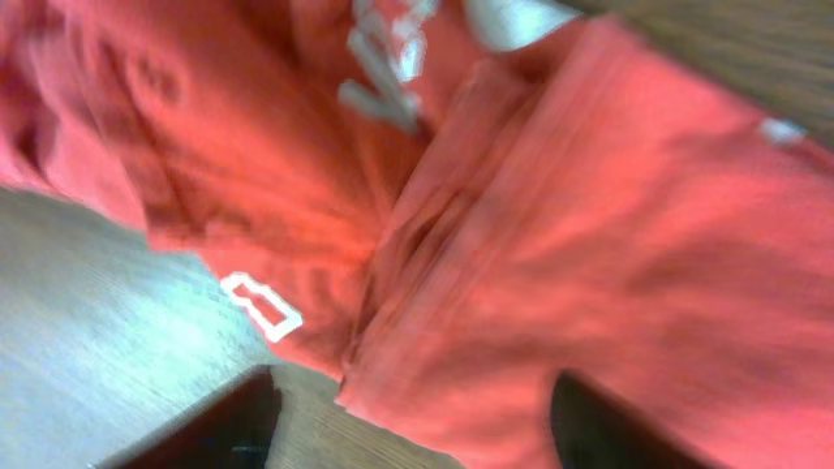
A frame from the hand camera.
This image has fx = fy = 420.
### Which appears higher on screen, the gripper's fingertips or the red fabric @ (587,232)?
The red fabric @ (587,232)

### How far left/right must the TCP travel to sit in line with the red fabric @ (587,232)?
Right: 5.4cm

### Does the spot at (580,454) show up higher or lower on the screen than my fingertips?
Lower

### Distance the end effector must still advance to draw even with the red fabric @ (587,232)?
4.9cm

